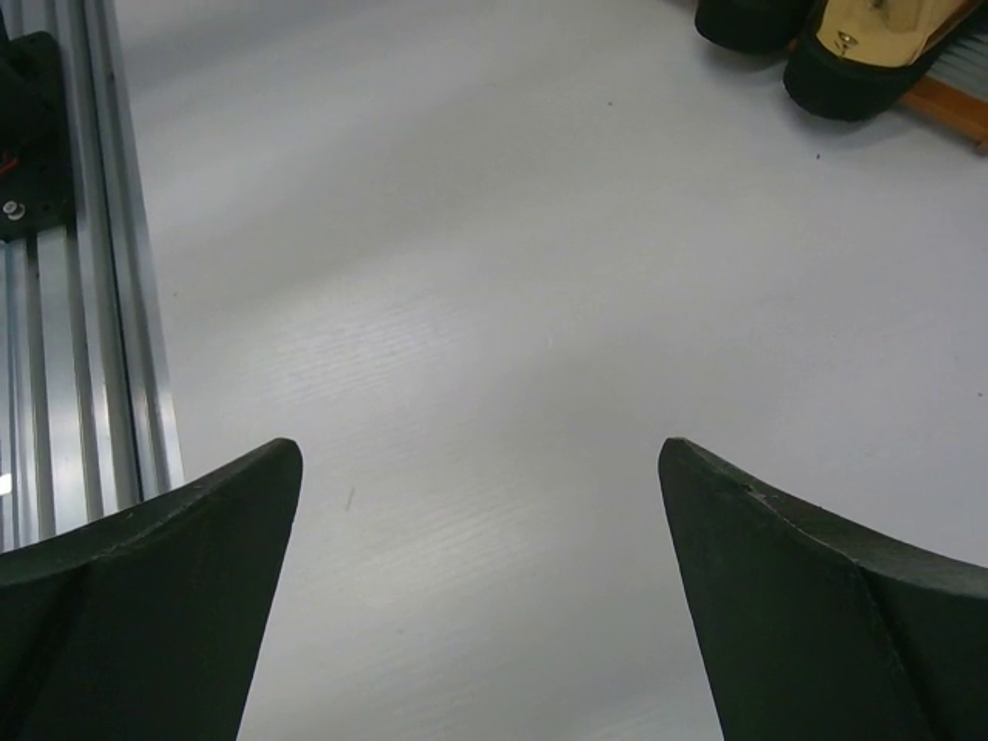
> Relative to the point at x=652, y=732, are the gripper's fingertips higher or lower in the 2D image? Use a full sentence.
In the 2D image, the gripper's fingertips appear higher than the point at x=652, y=732.
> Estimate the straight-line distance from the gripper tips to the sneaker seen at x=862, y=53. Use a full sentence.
From the end effector fingertips to the sneaker seen at x=862, y=53 it is 35.1 cm.
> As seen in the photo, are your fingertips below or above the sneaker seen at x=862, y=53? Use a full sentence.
The fingertips appear below the sneaker seen at x=862, y=53 in the photo.
